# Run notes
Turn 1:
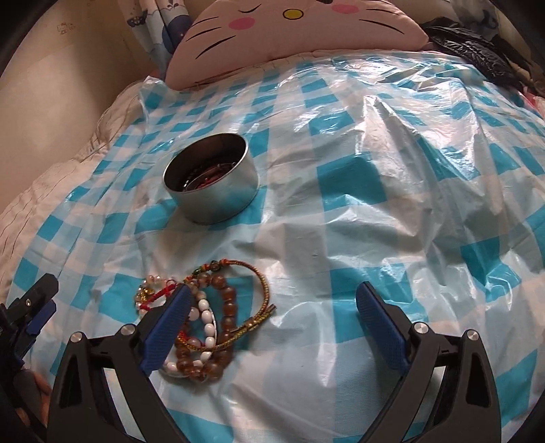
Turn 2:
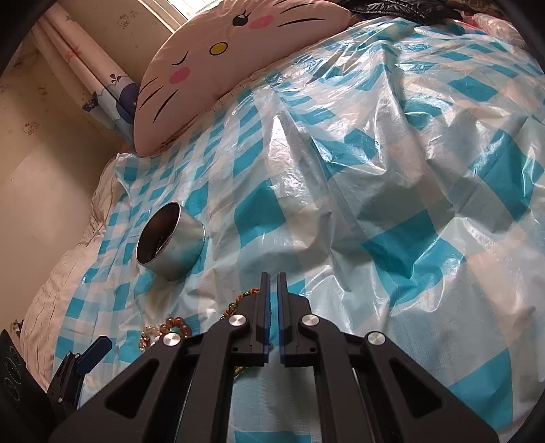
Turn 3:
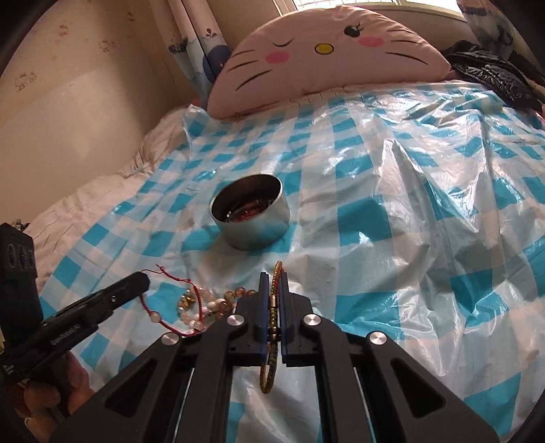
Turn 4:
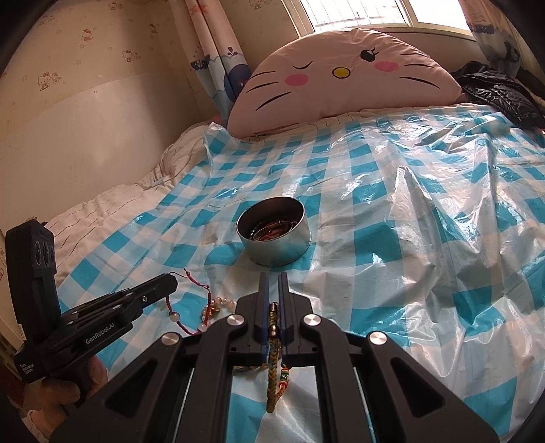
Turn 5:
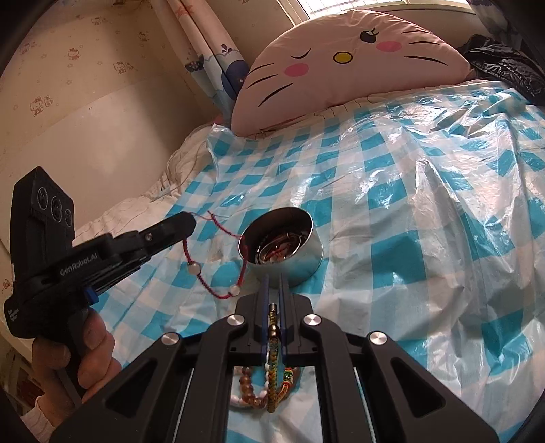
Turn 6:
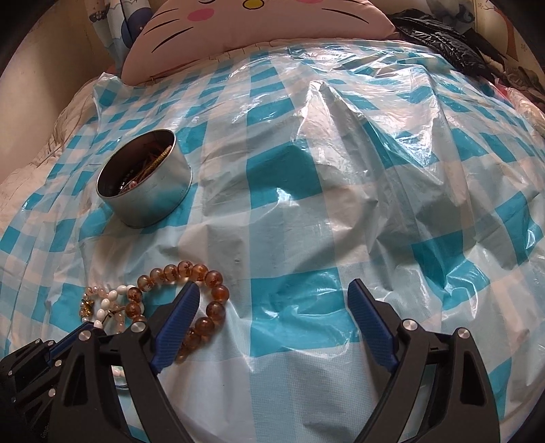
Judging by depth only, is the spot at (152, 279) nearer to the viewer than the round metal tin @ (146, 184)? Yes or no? yes
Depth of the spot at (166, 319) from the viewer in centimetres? 7.5cm
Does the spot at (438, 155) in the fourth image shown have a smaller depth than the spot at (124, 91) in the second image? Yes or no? yes
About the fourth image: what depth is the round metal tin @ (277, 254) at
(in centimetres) 26.7cm
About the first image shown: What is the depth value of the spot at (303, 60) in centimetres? 53.4cm
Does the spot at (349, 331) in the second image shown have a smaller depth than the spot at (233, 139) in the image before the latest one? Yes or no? yes
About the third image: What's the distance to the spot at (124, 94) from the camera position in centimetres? 68.6cm
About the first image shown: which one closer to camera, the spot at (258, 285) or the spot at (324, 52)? the spot at (258, 285)
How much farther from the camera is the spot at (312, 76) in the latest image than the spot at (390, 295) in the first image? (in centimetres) 13.5cm
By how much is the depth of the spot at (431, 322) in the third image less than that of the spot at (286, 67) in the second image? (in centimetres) 40.4cm
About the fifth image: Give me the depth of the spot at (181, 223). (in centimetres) 14.8cm
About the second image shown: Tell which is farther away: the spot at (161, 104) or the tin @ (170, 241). the spot at (161, 104)
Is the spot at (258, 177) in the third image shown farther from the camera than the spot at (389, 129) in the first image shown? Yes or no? yes
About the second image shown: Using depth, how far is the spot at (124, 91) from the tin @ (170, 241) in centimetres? 101.5cm
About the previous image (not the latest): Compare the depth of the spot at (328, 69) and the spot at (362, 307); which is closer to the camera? the spot at (362, 307)
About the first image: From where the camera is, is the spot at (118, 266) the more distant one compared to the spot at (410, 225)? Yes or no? yes
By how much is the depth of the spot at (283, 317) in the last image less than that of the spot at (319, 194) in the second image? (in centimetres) 6.2cm
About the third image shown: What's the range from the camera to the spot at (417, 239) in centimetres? 16.7cm
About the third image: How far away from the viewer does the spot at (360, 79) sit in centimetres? 59.6cm
